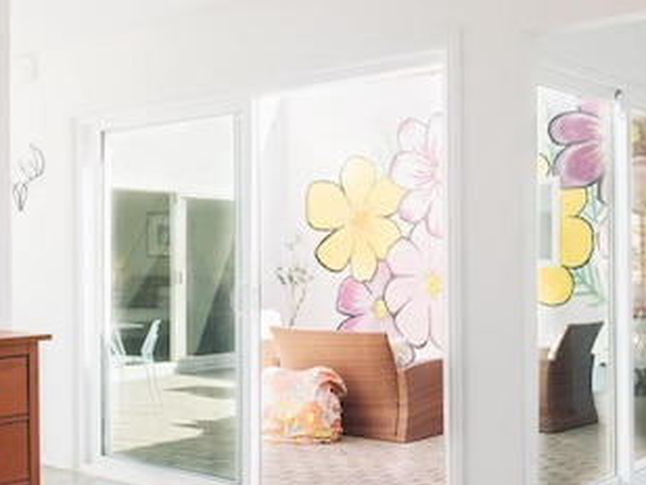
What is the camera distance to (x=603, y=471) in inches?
180

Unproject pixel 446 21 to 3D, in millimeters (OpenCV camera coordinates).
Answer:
(475, -863, 3764)

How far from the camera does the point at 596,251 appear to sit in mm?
4596

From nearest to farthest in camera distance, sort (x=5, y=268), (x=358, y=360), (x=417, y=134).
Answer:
(x=5, y=268) → (x=358, y=360) → (x=417, y=134)

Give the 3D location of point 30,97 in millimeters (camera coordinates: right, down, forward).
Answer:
(-1711, -853, 5314)

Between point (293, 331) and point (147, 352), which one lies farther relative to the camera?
point (293, 331)

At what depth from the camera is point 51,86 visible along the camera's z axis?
521cm

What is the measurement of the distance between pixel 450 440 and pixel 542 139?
1391 mm

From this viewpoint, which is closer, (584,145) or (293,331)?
(584,145)

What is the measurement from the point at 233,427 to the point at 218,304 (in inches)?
24.2

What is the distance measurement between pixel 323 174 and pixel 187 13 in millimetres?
3362

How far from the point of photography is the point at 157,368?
190 inches

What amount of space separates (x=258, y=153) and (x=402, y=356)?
284 centimetres

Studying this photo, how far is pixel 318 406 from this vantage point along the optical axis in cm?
603

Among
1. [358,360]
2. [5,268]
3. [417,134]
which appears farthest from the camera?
[417,134]

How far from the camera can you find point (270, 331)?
21.7 ft

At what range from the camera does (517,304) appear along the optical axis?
357cm

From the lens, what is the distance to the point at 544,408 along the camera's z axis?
429 cm

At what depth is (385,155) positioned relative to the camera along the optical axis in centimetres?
758

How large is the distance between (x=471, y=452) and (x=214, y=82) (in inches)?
83.1

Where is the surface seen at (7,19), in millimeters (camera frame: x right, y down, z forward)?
(-1250, -885, 3601)

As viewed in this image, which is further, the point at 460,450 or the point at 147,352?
the point at 147,352

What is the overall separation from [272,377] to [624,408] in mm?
2341
